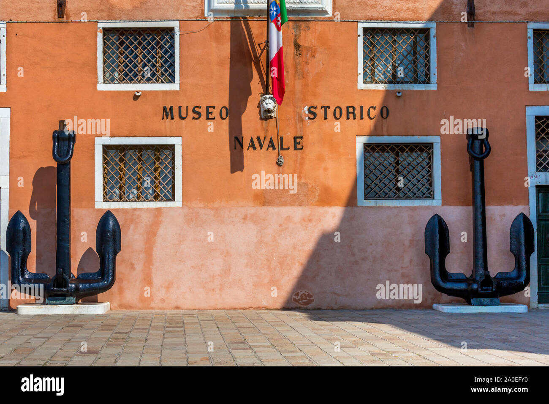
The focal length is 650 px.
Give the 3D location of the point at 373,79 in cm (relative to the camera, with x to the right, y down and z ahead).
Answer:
(165, -202, 1071)

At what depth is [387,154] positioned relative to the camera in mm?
10641

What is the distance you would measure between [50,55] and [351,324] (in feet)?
20.7

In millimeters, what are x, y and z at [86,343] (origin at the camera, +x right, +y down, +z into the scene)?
(-1988, 1497, 6836)

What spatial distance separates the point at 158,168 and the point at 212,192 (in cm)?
96

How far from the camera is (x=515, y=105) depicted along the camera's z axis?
10.6 metres

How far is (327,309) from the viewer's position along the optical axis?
405 inches

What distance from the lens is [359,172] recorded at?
10469mm

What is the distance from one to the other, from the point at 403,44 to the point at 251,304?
195 inches

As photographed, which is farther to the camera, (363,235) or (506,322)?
(363,235)

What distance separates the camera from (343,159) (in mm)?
10477

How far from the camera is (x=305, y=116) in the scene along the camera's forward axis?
10508 mm

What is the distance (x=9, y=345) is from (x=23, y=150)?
171 inches

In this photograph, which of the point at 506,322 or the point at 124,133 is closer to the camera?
the point at 506,322

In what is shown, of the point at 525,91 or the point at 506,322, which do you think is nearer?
the point at 506,322

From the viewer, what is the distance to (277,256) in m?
10.3

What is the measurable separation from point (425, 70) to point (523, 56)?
1633mm

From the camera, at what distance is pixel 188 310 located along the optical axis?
10.1 m

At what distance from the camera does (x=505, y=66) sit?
35.1 ft

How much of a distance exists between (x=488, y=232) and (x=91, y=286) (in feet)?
20.8

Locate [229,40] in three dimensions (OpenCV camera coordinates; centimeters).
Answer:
(-73, -261, 1049)
